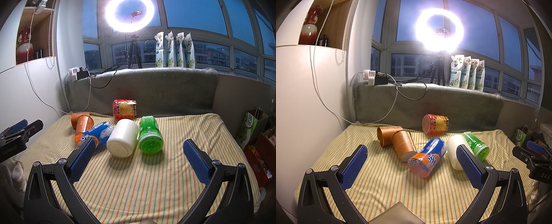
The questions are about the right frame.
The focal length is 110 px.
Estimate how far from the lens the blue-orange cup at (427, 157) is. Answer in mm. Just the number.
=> 236
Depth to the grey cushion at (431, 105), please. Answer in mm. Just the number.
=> 474
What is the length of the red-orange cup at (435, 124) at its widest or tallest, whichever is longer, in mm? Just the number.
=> 116
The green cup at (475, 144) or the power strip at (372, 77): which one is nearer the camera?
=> green cup
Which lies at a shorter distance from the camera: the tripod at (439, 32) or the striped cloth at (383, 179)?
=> striped cloth
